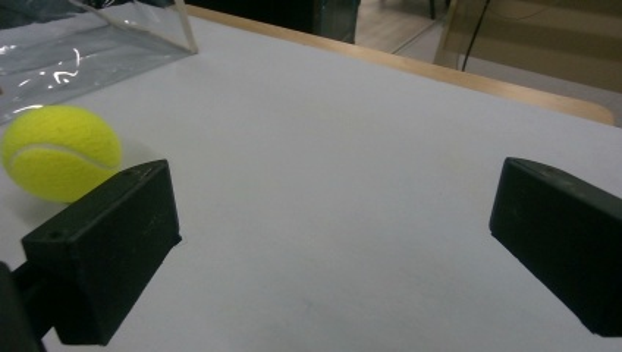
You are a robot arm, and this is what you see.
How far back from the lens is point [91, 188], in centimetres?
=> approximately 21.4 centimetres
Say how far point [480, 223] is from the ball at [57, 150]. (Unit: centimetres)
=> approximately 28.3 centimetres
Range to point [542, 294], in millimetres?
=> approximately 188 millimetres
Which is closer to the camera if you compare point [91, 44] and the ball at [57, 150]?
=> the ball at [57, 150]
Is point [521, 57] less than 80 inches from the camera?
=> yes
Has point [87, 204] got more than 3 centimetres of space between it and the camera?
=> yes
